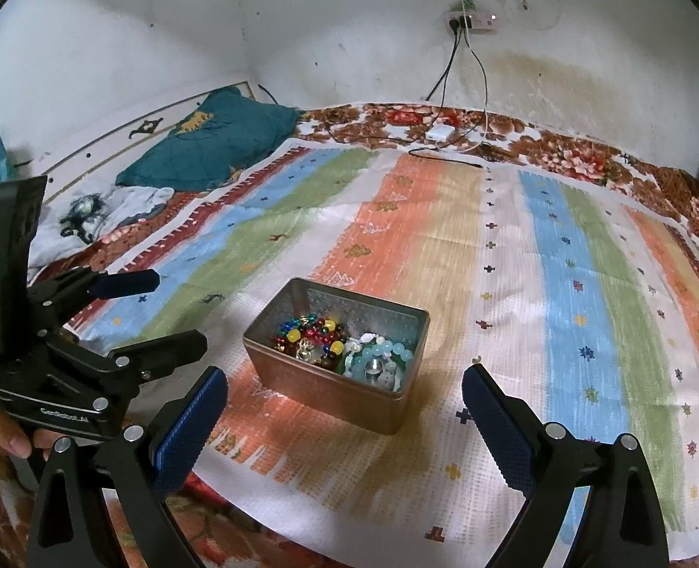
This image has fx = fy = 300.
If you measured straight from the teal pillow at (215,142) to pixel (469,419) with a ruler, what would you get? No need to be exact.
Answer:
~884 millimeters
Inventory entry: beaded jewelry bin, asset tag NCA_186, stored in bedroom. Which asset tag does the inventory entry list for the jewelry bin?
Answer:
NCA_186
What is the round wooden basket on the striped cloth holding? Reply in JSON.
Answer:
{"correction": "The container is a rectangular, metallic-looking bin, not a round wooden basket.", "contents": "colorful beaded jewelry"}
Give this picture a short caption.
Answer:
Bin of beads on a striped bedspread
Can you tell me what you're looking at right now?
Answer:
I see a bed covered with a striped cloth over a floral sheet, with a rectangular bin of beaded jewelry on it, a teal pillow by the headboard, and black gripper parts in the foreground.
